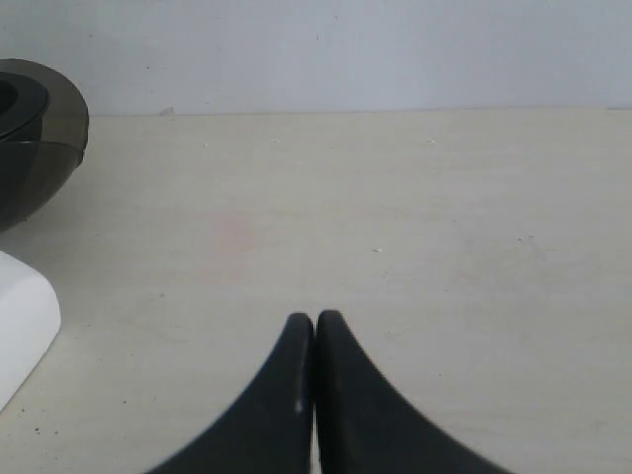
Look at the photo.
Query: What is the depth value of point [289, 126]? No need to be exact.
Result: 64 cm.
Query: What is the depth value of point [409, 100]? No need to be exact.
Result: 66 cm.
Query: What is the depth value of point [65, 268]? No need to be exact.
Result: 42 cm.
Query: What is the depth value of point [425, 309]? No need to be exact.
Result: 37 cm.
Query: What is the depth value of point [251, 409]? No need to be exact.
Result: 8 cm.
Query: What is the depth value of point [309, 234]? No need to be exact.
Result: 45 cm.
